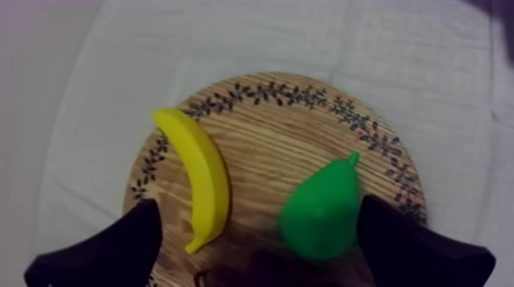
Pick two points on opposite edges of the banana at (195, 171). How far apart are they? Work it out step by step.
Real size ≈ 13.6 cm
Endpoints: (181, 111), (212, 239)
Apparent size = √((212 - 181)² + (239 - 111)²) = 132 px
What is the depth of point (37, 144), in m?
0.40
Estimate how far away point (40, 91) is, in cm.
38.8
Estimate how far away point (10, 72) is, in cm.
32.6
